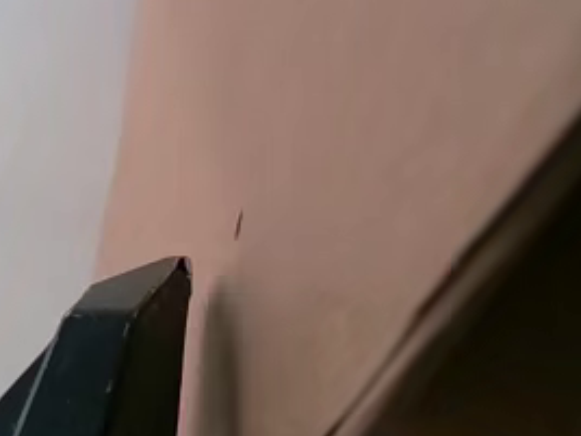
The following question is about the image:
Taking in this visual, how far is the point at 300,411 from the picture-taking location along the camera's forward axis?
0.229 feet

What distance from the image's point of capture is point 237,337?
8.8cm

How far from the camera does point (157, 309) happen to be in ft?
0.27

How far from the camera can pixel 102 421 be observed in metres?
0.06

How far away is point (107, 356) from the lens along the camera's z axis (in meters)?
0.07

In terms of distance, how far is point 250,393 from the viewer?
8.1cm
